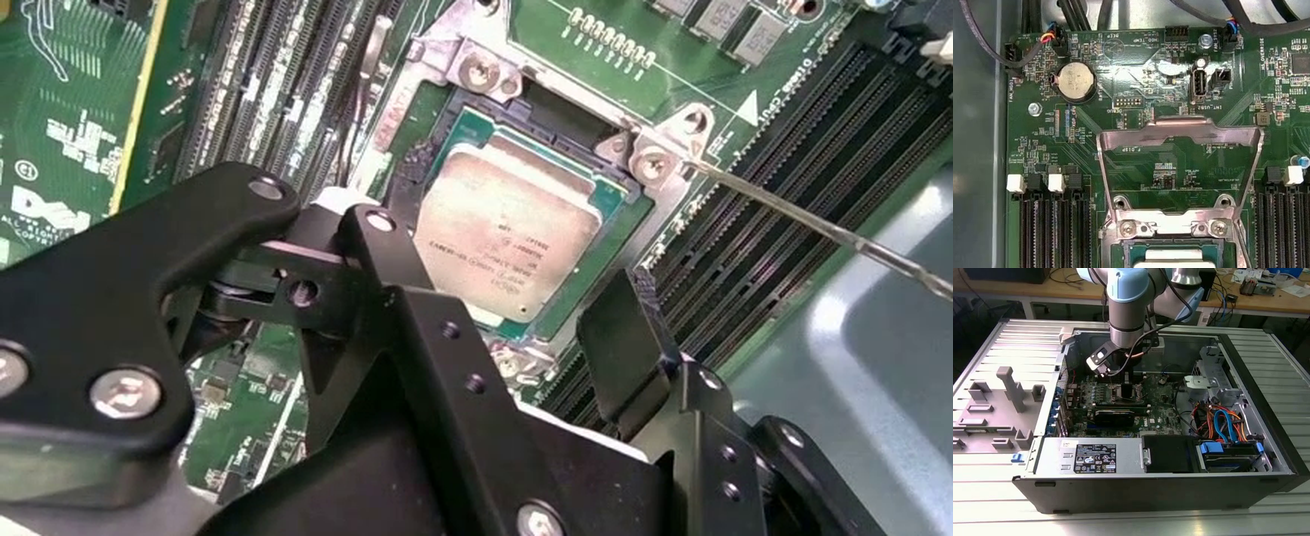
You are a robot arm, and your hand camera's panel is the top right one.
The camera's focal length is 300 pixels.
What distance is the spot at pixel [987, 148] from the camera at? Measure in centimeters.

15.5 cm

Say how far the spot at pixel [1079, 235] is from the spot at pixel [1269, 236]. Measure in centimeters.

9.8 cm

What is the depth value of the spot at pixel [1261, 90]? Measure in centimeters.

16.2 cm

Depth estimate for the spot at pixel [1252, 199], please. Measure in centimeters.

15.4 cm

